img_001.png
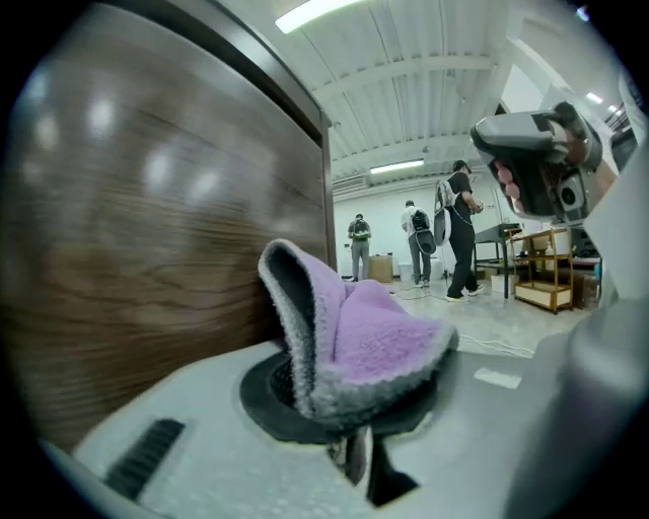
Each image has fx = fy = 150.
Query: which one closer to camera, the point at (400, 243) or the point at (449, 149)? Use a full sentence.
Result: From the camera's viewpoint, the closer of the point at (400, 243) and the point at (449, 149) is the point at (449, 149).
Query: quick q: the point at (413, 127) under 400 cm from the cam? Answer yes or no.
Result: Yes.
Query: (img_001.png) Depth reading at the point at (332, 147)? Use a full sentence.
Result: Along the camera's viewing axis, the point at (332, 147) is 287 cm out.
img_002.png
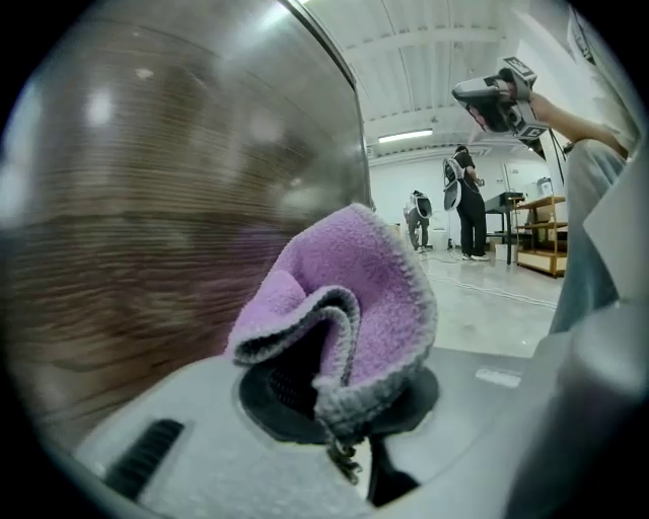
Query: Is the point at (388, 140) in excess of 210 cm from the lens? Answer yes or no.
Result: Yes.
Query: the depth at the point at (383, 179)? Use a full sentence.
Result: Along the camera's viewing axis, the point at (383, 179) is 419 cm out.
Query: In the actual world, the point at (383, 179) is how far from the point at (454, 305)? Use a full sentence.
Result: Between the point at (383, 179) and the point at (454, 305), the distance is 448 cm.
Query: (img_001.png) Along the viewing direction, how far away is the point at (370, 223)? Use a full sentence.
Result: Looking through the camera, the point at (370, 223) is about 451 cm away.
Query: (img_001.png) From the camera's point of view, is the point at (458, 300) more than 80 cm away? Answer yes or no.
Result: Yes.
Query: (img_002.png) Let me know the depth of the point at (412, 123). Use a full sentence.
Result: The point at (412, 123) sits 249 cm from the camera.
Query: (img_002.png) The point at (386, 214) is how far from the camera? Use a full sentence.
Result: The point at (386, 214) lies at roughly 432 cm from the camera.
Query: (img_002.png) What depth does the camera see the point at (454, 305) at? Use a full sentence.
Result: Looking through the camera, the point at (454, 305) is about 63 cm away.
